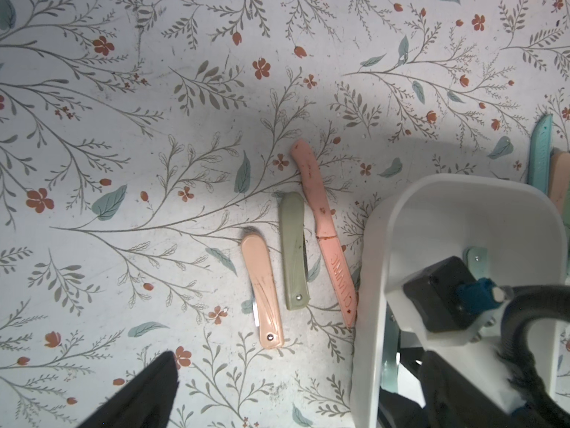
With respect to the fingers, the pink sheathed knife at (x=313, y=186) is located on the right.
Moving straight along its axis, the tool tip reaches the level of the pink sheathed knife at (x=313, y=186) after 6 inches.
